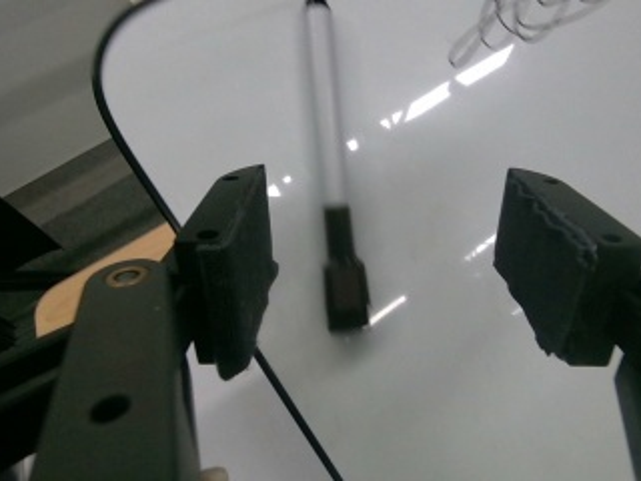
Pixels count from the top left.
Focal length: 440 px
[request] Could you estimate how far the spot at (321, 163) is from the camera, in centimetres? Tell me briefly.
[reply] The depth at the spot at (321, 163) is 16.5cm.
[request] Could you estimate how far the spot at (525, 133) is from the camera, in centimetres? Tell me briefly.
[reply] The depth at the spot at (525, 133) is 17.2cm.
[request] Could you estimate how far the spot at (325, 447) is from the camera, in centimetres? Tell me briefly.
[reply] The depth at the spot at (325, 447) is 16.5cm.
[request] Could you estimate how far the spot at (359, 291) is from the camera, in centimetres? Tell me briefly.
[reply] The depth at the spot at (359, 291) is 16.0cm.
